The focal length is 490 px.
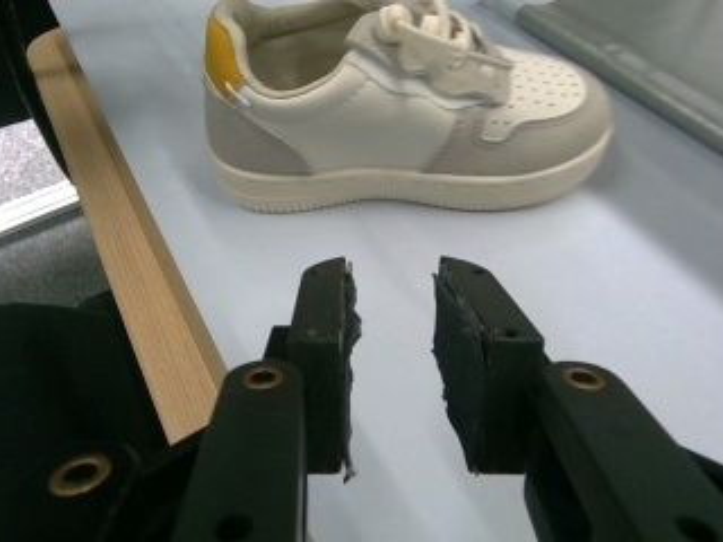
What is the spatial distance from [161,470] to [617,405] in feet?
0.194

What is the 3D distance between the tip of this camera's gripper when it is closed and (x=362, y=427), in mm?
62

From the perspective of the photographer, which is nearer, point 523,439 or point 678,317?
point 523,439

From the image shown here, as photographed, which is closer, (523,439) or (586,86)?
(523,439)

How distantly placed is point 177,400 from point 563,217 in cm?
16.5

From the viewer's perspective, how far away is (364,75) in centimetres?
15.9

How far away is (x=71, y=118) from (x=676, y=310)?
307 millimetres

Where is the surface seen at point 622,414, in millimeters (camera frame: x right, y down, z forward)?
(33, 18, 62)

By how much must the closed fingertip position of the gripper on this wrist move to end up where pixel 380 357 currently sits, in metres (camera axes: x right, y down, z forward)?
(0.000, 0.024, 0.057)

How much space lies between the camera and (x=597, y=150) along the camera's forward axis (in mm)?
191

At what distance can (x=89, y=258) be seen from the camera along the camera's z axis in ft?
3.260

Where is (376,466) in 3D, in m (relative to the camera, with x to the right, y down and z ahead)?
(0.004, 0.060, 0.150)

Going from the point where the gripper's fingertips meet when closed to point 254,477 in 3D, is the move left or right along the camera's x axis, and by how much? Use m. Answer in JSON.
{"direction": "left", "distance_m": 0.018}

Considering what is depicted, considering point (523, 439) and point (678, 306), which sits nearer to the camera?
point (523, 439)

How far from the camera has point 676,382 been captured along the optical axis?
0.161m

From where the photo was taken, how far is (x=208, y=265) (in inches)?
7.63

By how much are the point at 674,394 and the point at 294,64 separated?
17.6 cm

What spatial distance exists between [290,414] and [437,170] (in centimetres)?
14.0

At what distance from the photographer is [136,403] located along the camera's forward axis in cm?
19.1

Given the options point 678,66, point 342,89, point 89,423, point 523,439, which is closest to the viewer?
point 523,439

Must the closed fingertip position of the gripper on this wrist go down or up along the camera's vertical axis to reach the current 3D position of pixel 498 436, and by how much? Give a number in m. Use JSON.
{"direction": "down", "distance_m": 0.020}

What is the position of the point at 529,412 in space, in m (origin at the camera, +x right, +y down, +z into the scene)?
(0.026, 0.022, 0.075)

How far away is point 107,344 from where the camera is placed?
20.7 cm

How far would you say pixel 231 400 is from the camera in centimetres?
6.5

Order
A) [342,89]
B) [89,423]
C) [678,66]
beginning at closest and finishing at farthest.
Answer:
[342,89] → [89,423] → [678,66]

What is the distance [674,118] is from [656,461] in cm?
22.6

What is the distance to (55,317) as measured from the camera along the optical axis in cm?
21.6
